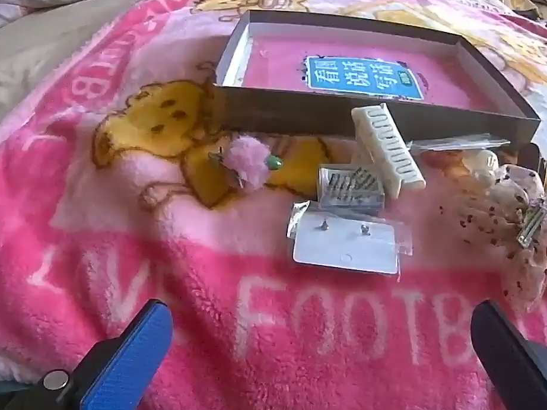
Swinging the camera to the left, is the cream hair comb lost from view later or earlier than the middle of the current shot?
A. earlier
B. later
A.
If the wrist turned the camera away from the cream hair comb, would it be turning left or right?
A. right
B. left
B.
